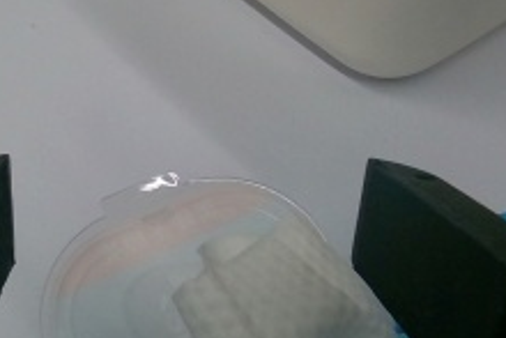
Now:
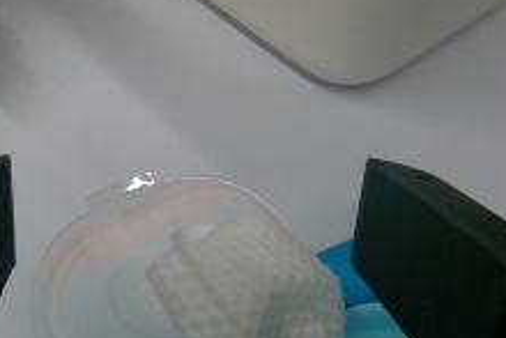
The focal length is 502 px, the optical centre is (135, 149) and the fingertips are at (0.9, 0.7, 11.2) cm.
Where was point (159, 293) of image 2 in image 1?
[187, 321]
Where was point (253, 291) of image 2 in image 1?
[298, 324]
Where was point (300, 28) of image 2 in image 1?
[334, 16]
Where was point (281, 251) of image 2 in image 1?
[328, 275]
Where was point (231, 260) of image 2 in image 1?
[271, 286]
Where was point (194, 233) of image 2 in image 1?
[226, 249]
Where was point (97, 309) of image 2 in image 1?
[113, 325]
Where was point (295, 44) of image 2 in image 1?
[328, 33]
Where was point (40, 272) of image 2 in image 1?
[51, 281]
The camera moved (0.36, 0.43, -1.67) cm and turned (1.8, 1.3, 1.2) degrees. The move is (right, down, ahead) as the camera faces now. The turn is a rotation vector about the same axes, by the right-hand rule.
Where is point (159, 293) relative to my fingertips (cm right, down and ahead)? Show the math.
Match in image 1: (187, 321)
Lens distortion: small
Corrected for the turn = (187, 321) rotated by (-1.8, -1.3, -1.2) degrees = (180, 337)
Parallax in y = 337 - 293 = 44 px
Pixels from centre = 337 - 149 = 188 px
Depth = (focal length * move down - pixels from centre * move ahead) / parallax = (502 * 0.43 - 188 * (-1.67)) / 44 = (215.86 - (-313.96)) / 44 = 529.82 / 44 = 12.0 cm
Right of the camera = (x - centre x) * depth / focal length = (159 - 135) * 12.0 / 502 = 0.6 cm
Down from the camera = (y - centre y) * depth / focal length = (293 - 149) * 12.0 / 502 = 3.4 cm
Offset = (right, down, depth) - fingertips = (0.6, 3.4, 12.0) - (0.9, 0.7, 11.2) = (-0.3, 2.7, 0.8) cm
Between the fingers? no
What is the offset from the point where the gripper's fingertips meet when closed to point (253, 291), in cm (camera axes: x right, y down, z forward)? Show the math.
Match in image 1: (298, 324)
Lens distortion: small
Corrected for the turn = (298, 324) rotated by (-1.8, -1.3, -1.2) degrees = (291, 337)
Parallax in y = 337 - 291 = 46 px
Pixels from centre = 337 - 149 = 188 px
Depth = (focal length * move down - pixels from centre * move ahead) / parallax = (502 * 0.43 - 188 * (-1.67)) / 46 = (215.86 - (-313.96)) / 46 = 529.82 / 46 = 11.5 cm
Right of the camera = (x - centre x) * depth / focal length = (253 - 135) * 11.5 / 502 = 2.7 cm
Down from the camera = (y - centre y) * depth / focal length = (291 - 149) * 11.5 / 502 = 3.3 cm
Offset = (right, down, depth) - fingertips = (2.7, 3.3, 11.5) - (0.9, 0.7, 11.2) = (1.8, 2.6, 0.3) cm
Between the fingers? no
